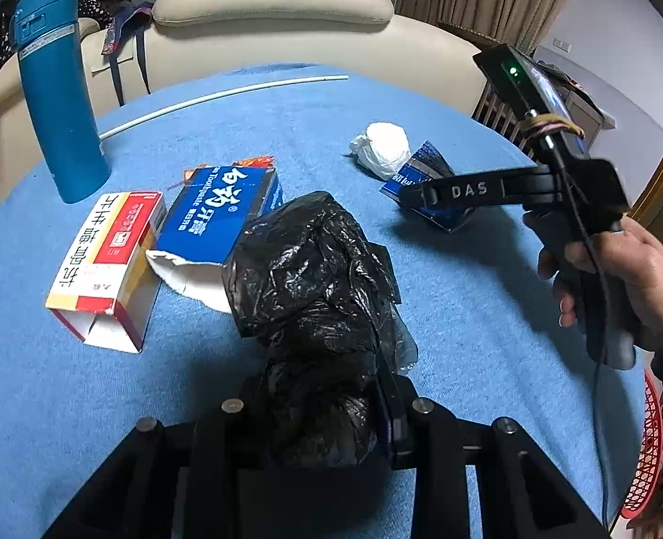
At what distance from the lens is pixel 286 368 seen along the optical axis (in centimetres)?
8.7

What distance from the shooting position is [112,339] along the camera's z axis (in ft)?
0.402

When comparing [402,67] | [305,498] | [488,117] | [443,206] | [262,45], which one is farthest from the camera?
[488,117]

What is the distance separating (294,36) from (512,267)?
23.54 inches

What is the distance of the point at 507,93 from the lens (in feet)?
0.387

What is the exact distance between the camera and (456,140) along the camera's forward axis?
0.364m

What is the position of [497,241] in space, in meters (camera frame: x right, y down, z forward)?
(0.149, -0.026, 0.226)

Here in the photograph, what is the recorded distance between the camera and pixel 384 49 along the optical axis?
0.516m

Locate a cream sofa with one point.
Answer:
[278, 28]

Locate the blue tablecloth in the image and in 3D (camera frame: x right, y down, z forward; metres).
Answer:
(486, 309), at (0.108, 0.027, 0.176)

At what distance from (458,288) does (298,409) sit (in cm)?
14.7

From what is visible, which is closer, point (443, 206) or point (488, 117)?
point (443, 206)

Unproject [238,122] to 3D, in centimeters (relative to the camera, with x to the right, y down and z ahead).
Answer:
(-11.2, -18.0, 30.4)

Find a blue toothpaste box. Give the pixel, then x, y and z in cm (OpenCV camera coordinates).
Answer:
(217, 215), at (-6.0, -2.9, 14.2)

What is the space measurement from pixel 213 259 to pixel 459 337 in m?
0.144

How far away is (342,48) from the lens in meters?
0.500

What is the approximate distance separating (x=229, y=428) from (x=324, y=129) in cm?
32.2

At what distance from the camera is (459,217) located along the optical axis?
21.9 cm

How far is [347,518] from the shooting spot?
0.091 m

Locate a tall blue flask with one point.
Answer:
(60, 94)

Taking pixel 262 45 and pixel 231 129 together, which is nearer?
pixel 231 129

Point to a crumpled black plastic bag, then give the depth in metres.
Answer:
(315, 285), 0.100 metres
